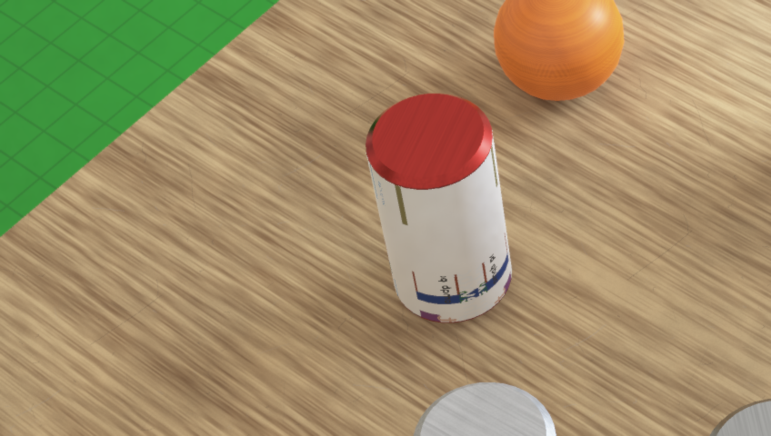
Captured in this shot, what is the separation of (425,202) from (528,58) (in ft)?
0.558

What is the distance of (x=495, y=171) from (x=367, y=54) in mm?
227

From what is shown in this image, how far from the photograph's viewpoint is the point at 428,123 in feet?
3.538

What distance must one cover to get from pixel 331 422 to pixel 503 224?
0.140 metres

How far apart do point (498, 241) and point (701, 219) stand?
0.424 ft

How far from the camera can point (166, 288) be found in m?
1.191

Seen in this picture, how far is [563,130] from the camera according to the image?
48.31 inches

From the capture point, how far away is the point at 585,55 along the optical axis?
3.919ft

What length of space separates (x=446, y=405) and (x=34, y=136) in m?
1.468

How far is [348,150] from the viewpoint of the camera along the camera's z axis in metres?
1.240

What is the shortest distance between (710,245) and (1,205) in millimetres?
1289

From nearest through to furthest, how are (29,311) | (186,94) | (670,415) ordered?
1. (670,415)
2. (29,311)
3. (186,94)

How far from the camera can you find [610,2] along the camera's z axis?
3.972 feet

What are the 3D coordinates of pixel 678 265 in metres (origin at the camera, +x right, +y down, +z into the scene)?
(0.162, 0.026, 1.152)

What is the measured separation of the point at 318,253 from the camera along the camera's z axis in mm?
1192

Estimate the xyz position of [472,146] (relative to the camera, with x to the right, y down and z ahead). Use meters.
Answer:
(0.044, -0.036, 1.064)

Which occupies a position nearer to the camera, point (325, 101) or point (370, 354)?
point (370, 354)

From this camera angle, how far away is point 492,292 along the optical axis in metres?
1.136

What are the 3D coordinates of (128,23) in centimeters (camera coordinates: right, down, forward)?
(-30.2, -23.0, 245.7)

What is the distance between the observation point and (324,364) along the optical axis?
1141 mm

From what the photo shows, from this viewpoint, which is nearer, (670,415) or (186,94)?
(670,415)

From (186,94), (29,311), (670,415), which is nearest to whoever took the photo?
(670,415)
